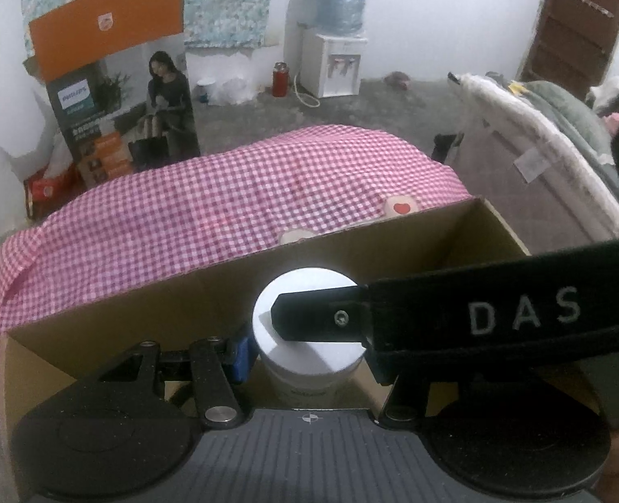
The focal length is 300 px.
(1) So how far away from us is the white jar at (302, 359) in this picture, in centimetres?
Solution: 11.5 centimetres
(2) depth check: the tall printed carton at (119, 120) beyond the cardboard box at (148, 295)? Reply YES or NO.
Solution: YES
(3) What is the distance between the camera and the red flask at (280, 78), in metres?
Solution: 1.400 metres
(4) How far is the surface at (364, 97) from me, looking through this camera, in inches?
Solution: 61.1 inches
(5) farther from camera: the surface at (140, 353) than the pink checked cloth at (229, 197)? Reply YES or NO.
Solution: NO
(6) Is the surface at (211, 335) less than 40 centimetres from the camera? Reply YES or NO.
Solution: YES
